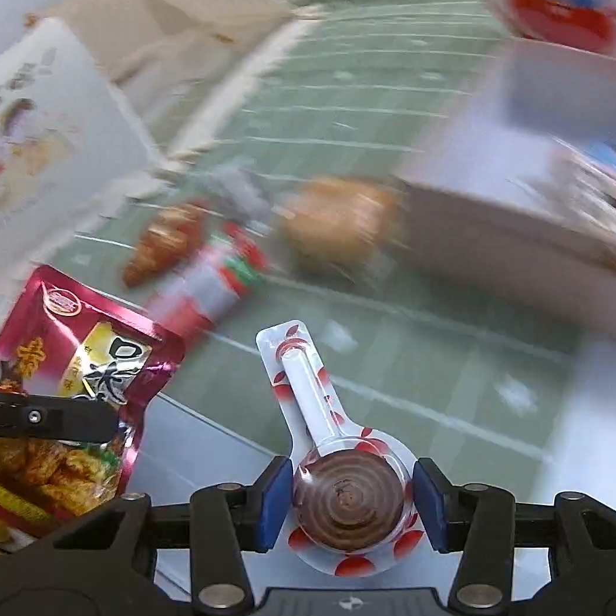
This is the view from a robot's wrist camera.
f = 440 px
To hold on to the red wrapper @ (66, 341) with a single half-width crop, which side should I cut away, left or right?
right
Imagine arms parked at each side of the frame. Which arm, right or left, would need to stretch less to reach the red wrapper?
left
